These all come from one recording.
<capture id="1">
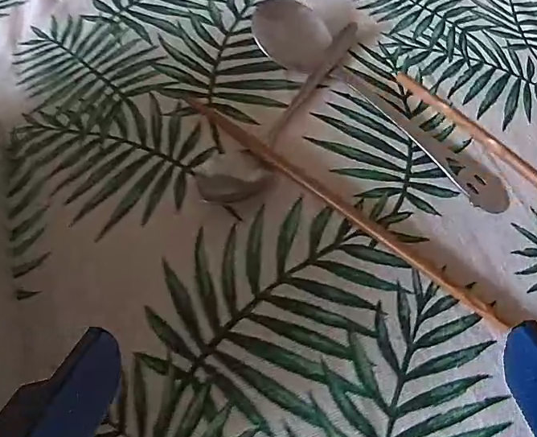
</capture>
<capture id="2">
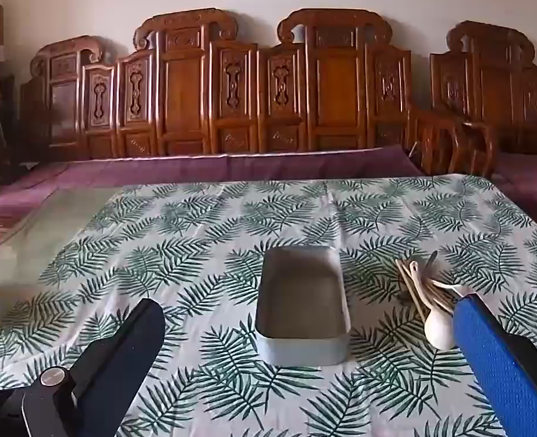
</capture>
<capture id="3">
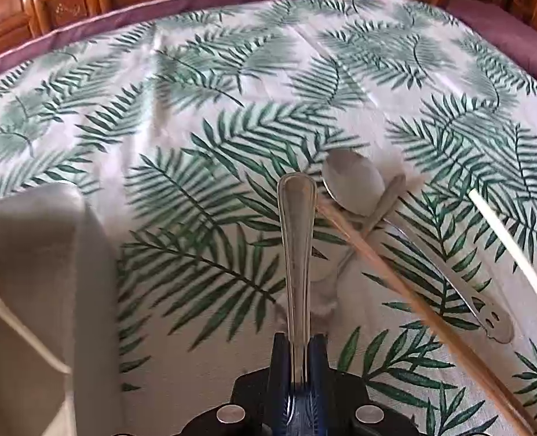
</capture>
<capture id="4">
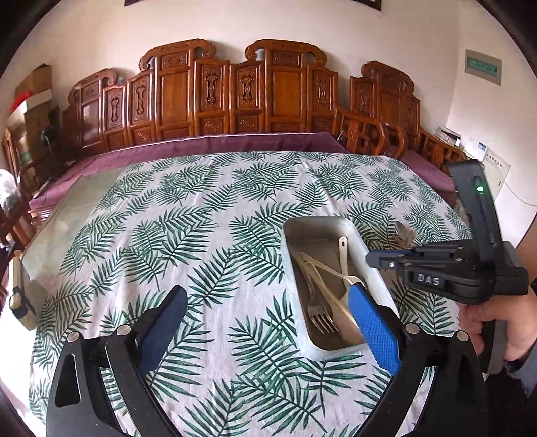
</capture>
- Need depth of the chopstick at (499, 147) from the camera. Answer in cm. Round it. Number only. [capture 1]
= 23
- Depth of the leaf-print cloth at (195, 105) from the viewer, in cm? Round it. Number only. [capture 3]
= 31
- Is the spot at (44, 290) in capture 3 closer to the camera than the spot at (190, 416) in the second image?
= Yes.
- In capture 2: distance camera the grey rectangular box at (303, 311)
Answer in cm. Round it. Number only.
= 53
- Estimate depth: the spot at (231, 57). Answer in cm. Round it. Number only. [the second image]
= 151
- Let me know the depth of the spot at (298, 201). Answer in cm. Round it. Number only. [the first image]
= 21
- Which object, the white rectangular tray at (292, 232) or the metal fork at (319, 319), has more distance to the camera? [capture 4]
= white rectangular tray
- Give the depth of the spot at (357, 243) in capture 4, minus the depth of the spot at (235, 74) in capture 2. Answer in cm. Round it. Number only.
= -122
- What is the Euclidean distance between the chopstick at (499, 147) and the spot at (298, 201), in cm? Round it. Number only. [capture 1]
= 11
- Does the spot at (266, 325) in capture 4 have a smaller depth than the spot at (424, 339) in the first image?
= No.
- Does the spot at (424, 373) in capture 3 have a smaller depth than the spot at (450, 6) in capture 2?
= Yes.
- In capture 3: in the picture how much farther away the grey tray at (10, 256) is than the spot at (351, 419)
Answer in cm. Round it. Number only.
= 13
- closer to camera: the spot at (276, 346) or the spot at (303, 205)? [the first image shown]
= spot at (276, 346)
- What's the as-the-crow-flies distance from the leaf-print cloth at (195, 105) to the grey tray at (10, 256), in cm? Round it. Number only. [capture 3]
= 20
